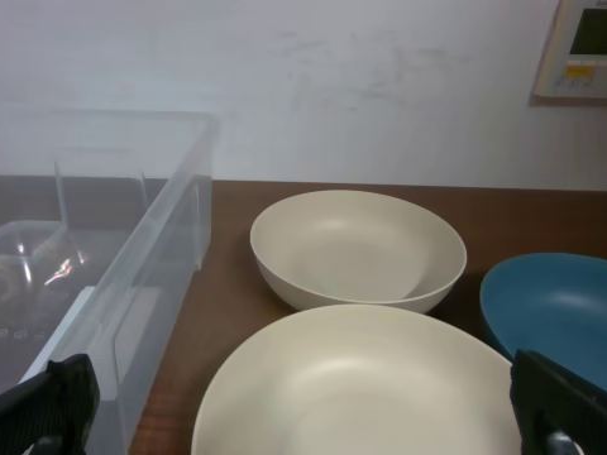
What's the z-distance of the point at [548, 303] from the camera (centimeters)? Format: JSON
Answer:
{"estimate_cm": 38.2}
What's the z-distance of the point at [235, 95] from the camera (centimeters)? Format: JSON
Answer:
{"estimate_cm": 56.4}
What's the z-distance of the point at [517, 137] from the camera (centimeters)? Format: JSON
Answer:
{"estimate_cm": 59.0}
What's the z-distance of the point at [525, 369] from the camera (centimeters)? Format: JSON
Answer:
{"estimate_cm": 8.6}
